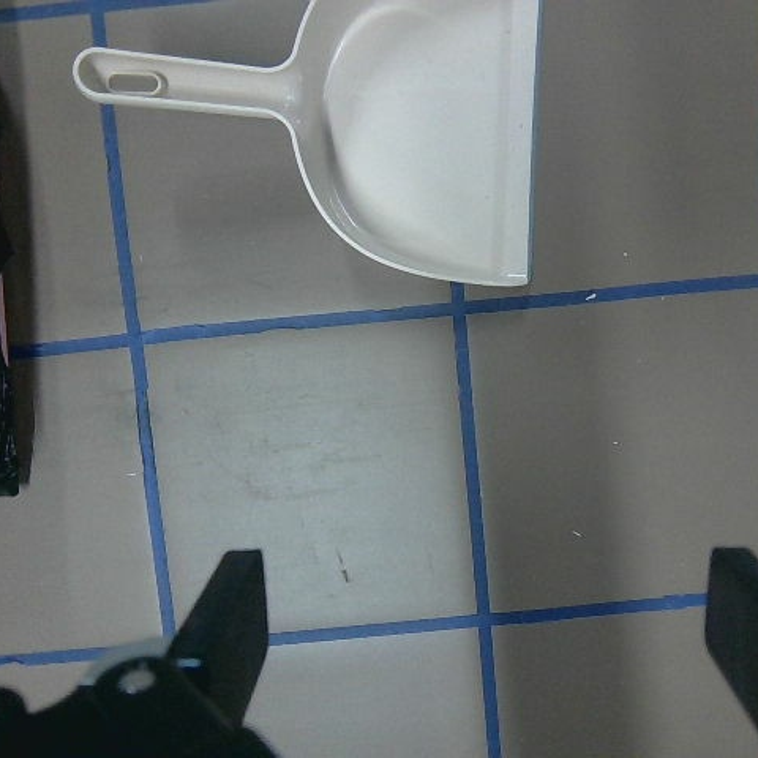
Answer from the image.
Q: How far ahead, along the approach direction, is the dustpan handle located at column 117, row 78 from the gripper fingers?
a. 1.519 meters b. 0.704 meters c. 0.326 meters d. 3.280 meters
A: c
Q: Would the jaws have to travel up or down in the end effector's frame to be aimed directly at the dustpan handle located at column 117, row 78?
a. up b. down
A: a
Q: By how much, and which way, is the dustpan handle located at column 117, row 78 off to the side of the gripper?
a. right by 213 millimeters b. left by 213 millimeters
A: b
